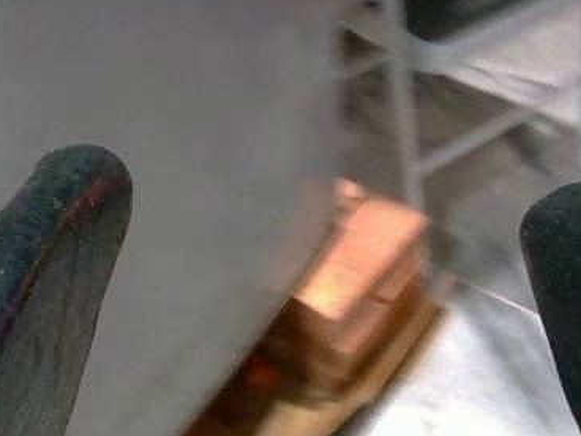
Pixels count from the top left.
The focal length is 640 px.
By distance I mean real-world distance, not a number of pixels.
(1) How much distance lies between the point at (517,378) and the point at (378,285), point to point?
Solution: 25.2 cm
(2) Say whether the point at (351,319) is located less than 100 cm from the camera that shot this. Write 1 for yes and 0 for no.
Solution: 1
(3) Please give distance of the point at (518,357) from the point at (351,319).
Solution: 28.2 cm
(4) Let me know the depth of the point at (338,218).
Solution: 82.2 cm
(5) Which one is more distant from the lens: the point at (378,285) or the point at (67,343)?
Solution: the point at (378,285)
